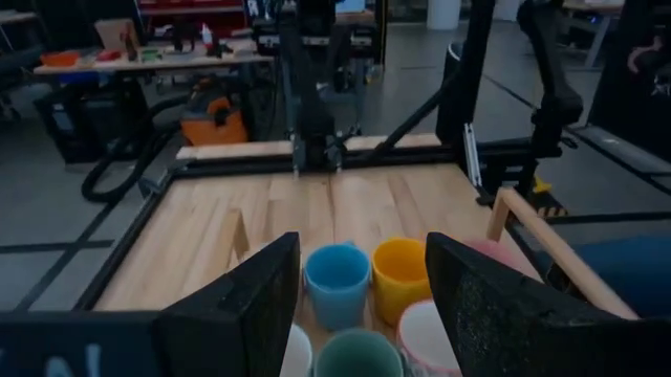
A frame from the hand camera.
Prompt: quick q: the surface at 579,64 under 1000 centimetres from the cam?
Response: yes

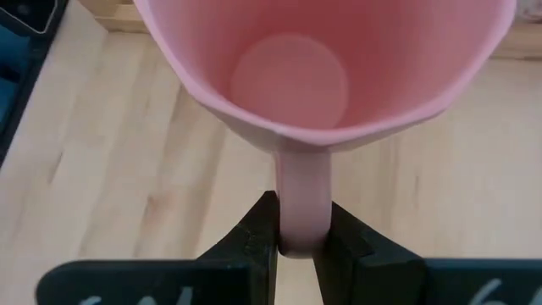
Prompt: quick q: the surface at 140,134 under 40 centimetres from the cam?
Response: yes

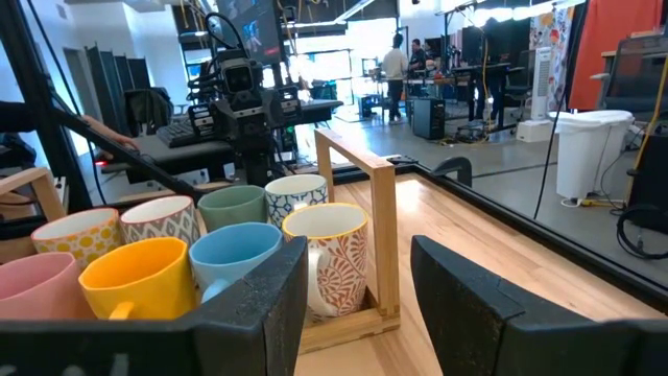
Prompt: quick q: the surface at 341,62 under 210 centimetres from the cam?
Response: no

